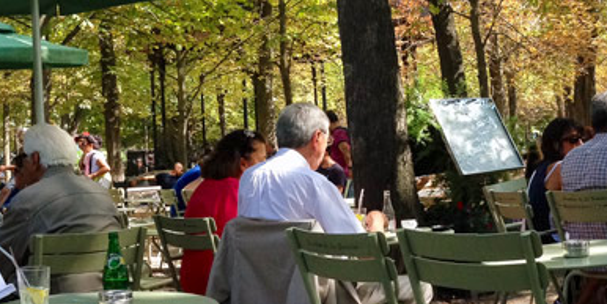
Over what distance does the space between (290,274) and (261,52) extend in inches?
597

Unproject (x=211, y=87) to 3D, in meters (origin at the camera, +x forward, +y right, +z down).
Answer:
(31.12, -2.79, -1.96)

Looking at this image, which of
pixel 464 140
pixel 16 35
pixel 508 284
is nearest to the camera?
pixel 508 284

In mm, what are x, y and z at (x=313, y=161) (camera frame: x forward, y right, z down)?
(5370, 50, 49)

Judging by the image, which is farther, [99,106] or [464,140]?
[99,106]

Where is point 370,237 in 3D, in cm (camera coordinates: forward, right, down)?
(400, 25, 33)

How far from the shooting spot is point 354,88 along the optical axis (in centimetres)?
857

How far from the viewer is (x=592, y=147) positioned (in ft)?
22.2

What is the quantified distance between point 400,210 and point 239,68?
724 inches

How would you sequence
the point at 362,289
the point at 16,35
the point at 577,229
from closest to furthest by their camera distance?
the point at 362,289, the point at 577,229, the point at 16,35

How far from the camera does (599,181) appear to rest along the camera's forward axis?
667 cm

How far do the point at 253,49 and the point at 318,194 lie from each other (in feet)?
56.9

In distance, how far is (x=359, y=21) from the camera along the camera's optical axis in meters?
8.48

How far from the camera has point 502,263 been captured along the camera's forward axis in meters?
3.80

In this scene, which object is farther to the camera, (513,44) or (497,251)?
(513,44)

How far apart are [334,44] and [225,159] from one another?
1946 cm

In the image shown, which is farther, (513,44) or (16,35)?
(513,44)

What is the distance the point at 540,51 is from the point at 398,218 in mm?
16490

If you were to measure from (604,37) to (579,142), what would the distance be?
18.2 m

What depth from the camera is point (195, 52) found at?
23.7 meters

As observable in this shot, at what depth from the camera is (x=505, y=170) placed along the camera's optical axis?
9016mm

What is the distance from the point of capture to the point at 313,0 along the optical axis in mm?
20301

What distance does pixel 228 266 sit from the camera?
525cm
